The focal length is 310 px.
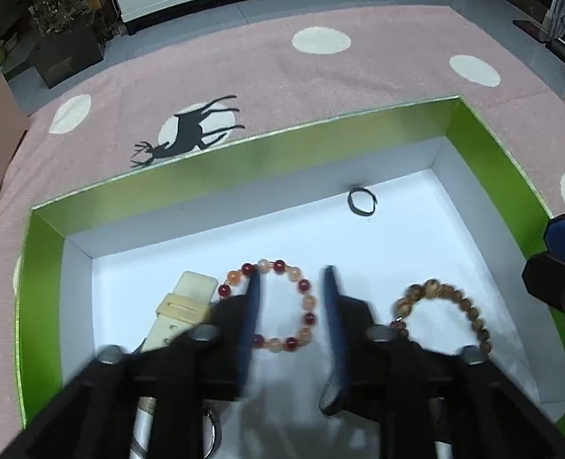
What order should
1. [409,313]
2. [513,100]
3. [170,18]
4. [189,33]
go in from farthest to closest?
1. [170,18]
2. [189,33]
3. [513,100]
4. [409,313]

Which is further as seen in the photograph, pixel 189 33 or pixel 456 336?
pixel 189 33

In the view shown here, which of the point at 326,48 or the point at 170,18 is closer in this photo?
the point at 326,48

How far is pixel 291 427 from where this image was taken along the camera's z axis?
5.79 inches

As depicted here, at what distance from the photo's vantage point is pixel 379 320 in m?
0.172

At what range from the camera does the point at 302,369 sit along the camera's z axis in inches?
6.42

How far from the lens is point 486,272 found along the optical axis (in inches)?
6.90

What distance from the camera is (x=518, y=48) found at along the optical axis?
1070mm

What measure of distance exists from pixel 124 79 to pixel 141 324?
292 millimetres

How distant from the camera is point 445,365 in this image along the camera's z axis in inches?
2.77

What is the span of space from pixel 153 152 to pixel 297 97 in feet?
0.466

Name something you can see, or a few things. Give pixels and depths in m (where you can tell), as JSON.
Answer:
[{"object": "smooth white-floored box", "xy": [43, 279], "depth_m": 0.139}, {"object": "glossy red bracelet", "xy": [284, 309]}]

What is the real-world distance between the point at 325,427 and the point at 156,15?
1.810 metres

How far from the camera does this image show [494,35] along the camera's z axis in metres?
1.128

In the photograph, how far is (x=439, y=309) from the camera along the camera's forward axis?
0.558ft

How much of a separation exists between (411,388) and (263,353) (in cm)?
12.1

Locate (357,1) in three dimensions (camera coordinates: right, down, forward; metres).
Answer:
(0.403, -1.210, 1.292)

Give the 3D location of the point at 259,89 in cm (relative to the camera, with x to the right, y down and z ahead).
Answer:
(-2.3, -13.6, 28.0)
